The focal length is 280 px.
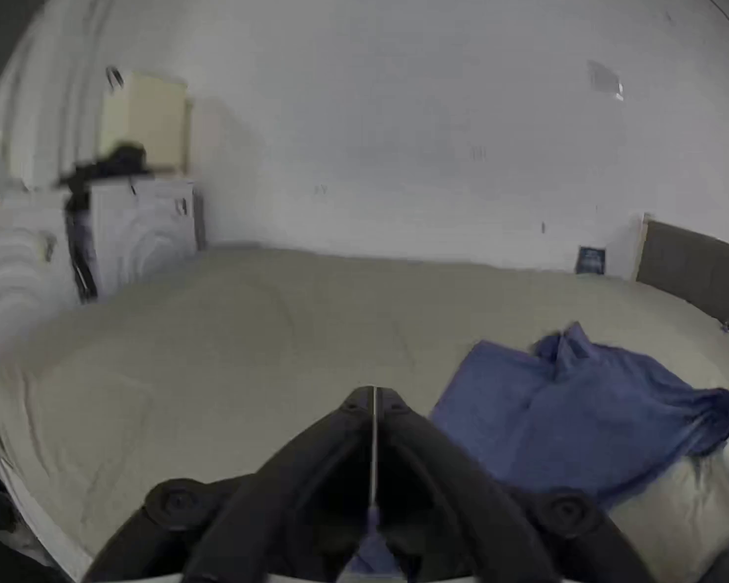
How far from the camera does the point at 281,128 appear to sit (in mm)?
1042

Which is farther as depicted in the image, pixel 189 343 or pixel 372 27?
pixel 372 27

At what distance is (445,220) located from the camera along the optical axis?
42.59 inches

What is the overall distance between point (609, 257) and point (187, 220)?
1.99 meters

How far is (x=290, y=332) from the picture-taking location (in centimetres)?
51.3

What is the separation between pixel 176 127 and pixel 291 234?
2.590 feet

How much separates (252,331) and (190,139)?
4.047 ft

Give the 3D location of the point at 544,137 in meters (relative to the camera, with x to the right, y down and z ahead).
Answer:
(0.754, -0.640, 0.890)

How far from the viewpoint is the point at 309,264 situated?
93.6cm

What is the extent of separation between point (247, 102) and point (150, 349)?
3.772ft

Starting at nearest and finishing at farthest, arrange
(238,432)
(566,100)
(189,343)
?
(238,432) < (189,343) < (566,100)

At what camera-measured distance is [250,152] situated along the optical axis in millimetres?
1098

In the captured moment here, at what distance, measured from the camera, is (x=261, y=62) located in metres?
0.93

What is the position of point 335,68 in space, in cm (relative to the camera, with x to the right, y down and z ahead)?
(-13.4, -92.7, 91.6)

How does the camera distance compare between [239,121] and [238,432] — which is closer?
[238,432]

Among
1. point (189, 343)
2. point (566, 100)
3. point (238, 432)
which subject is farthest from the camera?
point (566, 100)

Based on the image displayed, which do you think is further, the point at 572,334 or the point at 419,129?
the point at 419,129

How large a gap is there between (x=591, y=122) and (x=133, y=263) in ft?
6.41

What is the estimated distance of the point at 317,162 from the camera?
1.07 m

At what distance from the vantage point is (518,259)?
1090 millimetres

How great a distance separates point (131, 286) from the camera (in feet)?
2.13

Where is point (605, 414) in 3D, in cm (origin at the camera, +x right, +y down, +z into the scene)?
(35.4, 19.3, 28.8)

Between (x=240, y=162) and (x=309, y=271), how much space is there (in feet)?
2.34
